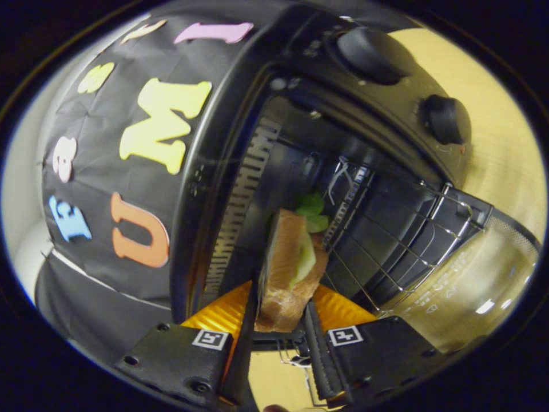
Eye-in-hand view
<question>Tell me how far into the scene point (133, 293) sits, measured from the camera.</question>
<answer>25.1in.</answer>
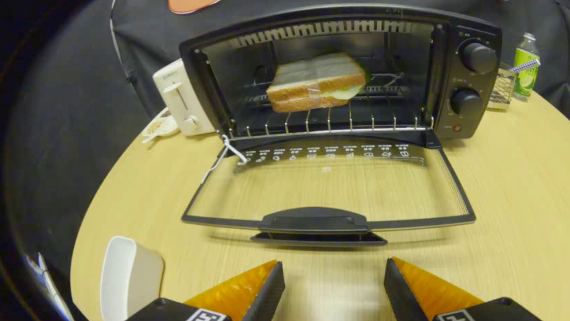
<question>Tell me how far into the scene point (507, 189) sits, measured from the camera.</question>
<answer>5.8in.</answer>
